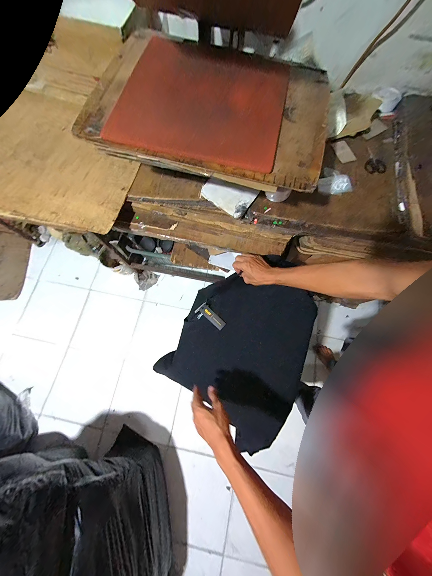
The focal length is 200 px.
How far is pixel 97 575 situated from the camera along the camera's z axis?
67.2 cm

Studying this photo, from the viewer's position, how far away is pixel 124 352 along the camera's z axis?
1296mm

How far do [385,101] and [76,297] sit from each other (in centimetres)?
187.5

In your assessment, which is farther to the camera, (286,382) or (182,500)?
(182,500)

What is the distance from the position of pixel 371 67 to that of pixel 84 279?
1800 mm

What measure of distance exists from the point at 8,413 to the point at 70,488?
878mm

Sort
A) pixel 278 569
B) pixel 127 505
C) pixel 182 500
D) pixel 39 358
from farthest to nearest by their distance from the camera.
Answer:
pixel 39 358
pixel 182 500
pixel 127 505
pixel 278 569

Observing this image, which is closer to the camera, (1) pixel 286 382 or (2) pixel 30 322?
(1) pixel 286 382

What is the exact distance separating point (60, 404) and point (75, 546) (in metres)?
0.801

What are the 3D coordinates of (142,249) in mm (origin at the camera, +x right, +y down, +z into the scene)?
(-426, -225, 1142)

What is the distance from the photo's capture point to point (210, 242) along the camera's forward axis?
2.048 ft

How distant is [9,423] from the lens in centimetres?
112.2

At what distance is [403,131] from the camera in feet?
2.109

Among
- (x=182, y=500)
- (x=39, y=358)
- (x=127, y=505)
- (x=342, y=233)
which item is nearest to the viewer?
(x=342, y=233)

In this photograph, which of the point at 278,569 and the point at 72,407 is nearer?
the point at 278,569

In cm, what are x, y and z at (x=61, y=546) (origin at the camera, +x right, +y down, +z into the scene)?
(-47.8, 80.2, 60.7)

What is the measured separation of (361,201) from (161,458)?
5.050ft

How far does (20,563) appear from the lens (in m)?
0.528

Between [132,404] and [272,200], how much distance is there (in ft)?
4.405

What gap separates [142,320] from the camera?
135.5 cm

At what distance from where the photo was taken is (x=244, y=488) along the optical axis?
0.328 m

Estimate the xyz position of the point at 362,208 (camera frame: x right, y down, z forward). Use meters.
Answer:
(0.444, -0.240, 0.594)

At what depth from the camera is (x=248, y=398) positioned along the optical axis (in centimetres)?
60.0
